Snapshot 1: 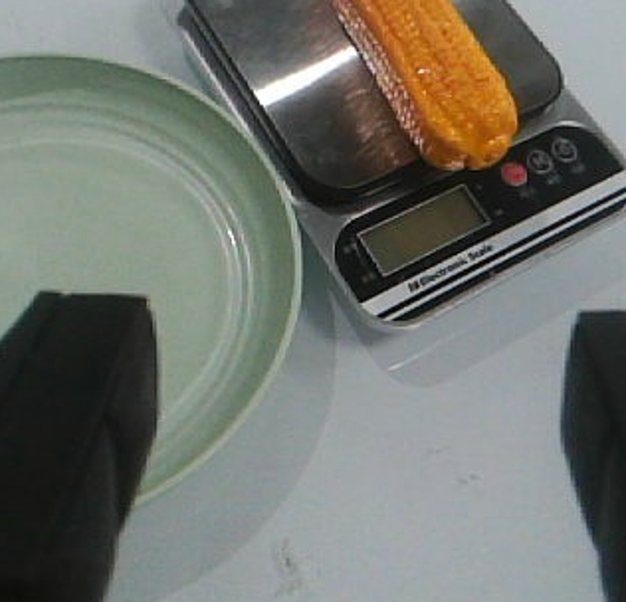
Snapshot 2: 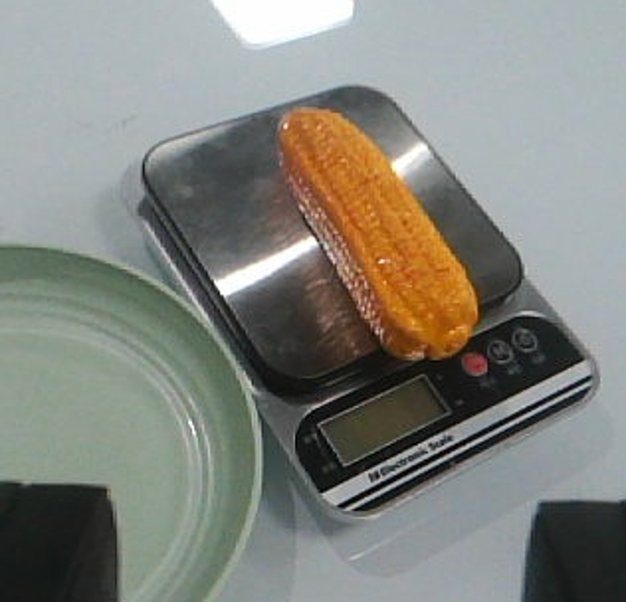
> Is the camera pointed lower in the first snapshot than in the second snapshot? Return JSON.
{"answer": "yes"}
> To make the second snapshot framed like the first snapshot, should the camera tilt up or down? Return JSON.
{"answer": "down"}
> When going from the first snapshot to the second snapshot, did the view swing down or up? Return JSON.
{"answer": "up"}
